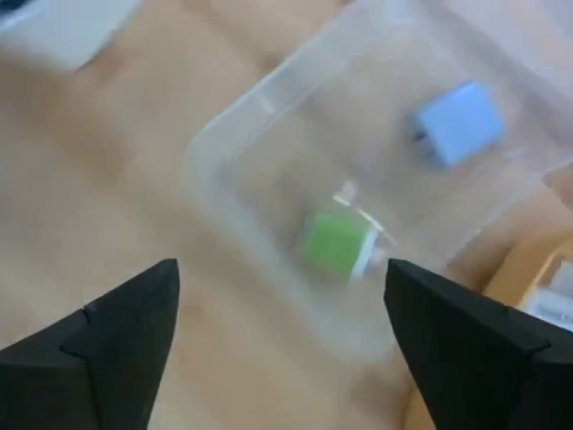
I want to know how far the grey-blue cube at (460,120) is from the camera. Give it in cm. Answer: about 24.5 cm
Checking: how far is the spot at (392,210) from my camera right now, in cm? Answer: about 26.7 cm
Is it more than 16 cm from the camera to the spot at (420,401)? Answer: yes
